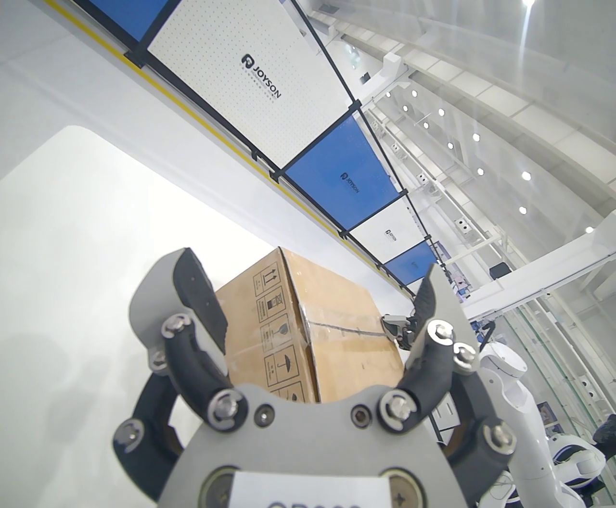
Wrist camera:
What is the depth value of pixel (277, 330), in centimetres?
That's 27.8 centimetres.
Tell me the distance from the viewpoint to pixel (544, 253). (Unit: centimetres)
Close to 510.3 centimetres.
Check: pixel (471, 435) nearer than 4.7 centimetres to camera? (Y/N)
N.
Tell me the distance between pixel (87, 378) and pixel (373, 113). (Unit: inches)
It's about 290.6 inches.
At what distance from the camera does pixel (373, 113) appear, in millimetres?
The camera is 6158 millimetres from pixel (373, 113).
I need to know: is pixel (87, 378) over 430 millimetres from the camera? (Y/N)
N.
